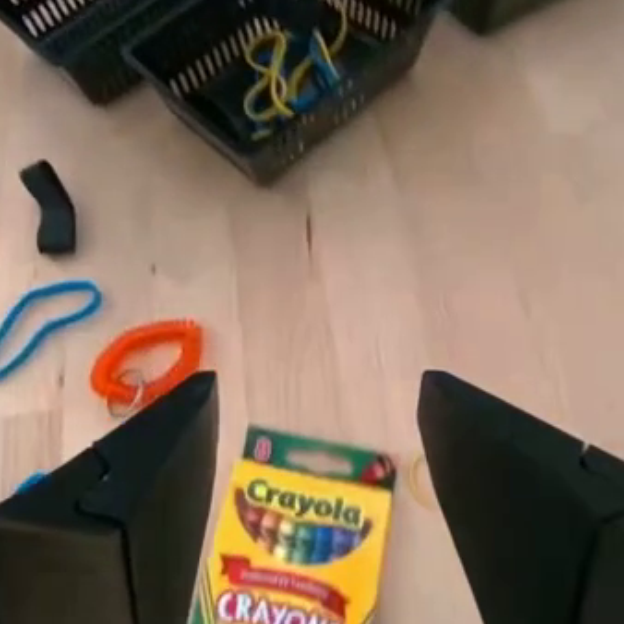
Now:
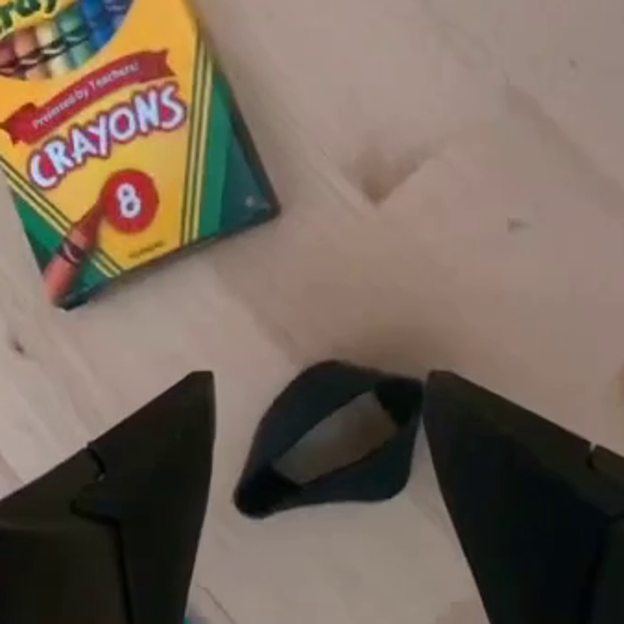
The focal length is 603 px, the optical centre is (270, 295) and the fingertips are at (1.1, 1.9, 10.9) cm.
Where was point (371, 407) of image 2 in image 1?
out of view
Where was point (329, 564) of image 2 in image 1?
out of view
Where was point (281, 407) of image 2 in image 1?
out of view
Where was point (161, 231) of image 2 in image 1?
out of view
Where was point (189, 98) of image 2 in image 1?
out of view
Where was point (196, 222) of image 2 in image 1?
out of view
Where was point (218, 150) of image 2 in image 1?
out of view
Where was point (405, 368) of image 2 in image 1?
out of view
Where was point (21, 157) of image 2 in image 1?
[220, 586]
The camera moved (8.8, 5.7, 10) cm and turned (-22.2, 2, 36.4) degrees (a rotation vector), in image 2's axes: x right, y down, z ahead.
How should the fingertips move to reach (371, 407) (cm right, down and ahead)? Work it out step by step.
Match in image 1: out of view, so can't triangulate
Estimated depth ~ 16.4 cm
Right of the camera = (x - centre x) * depth / focal length = (371 - 270) * 16.4 / 603 = 2.7 cm
Down from the camera = (y - centre y) * depth / focal length = (407 - 295) * 16.4 / 603 = 3.0 cm
From the fingertips = (right, down, depth) - fingertips = (2.7, 3.0, 16.4) - (1.1, 1.9, 10.9) = (1.6, 1.1, 5.5) cm
Would the fingertips close on that exact spot? no
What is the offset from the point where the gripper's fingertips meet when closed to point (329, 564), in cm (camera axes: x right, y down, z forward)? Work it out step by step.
Match in image 1: out of view, so can't triangulate
Estimated depth ~ 17.1 cm
Right of the camera = (x - centre x) * depth / focal length = (329 - 270) * 17.1 / 603 = 1.7 cm
Down from the camera = (y - centre y) * depth / focal length = (564 - 295) * 17.1 / 603 = 7.6 cm
From the fingertips = (right, down, depth) - fingertips = (1.7, 7.6, 17.1) - (1.1, 1.9, 10.9) = (0.6, 5.7, 6.2) cm
Would the fingertips close on that exact spot? no
